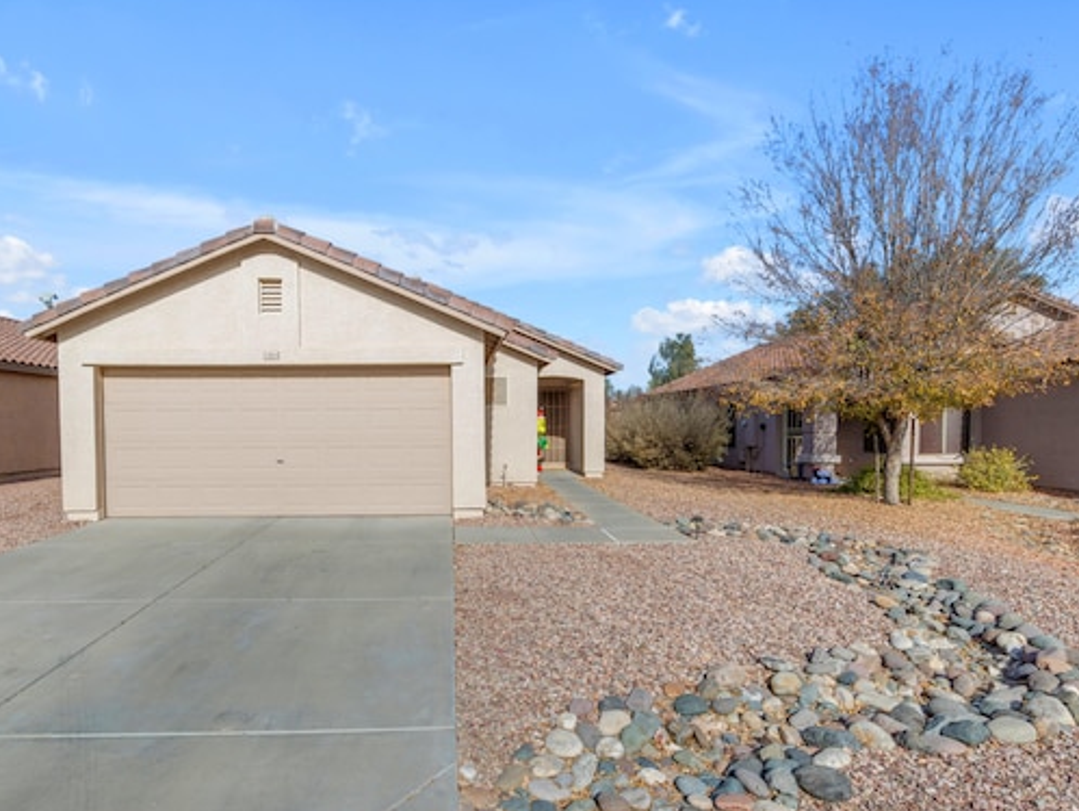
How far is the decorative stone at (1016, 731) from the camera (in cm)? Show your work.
Opposite edges: (989, 730), (1037, 730)
Actual size ≈ 26.4 cm
Apparent size = 1037 − 989 = 48 px
Focal length ≈ 710 px
Depth = focal length × actual size ÷ apparent size = 710 × 26.4 ÷ 48 = 390.5 cm
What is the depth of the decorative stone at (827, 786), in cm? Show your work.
Opposite edges: (794, 775), (853, 792)
Actual size ≈ 29.6 cm
Apparent size = √((853 − 794)² + (792 − 775)²) = 61 px
Depth = focal length × actual size ÷ apparent size = 710 × 29.6 ÷ 61 = 344.5 cm
